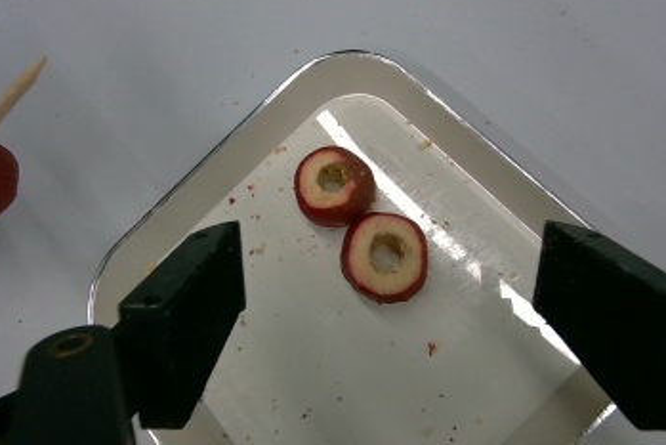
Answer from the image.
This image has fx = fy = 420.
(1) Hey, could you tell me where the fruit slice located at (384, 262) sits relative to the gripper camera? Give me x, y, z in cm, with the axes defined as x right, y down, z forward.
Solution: (1.1, 1.5, 13.6)
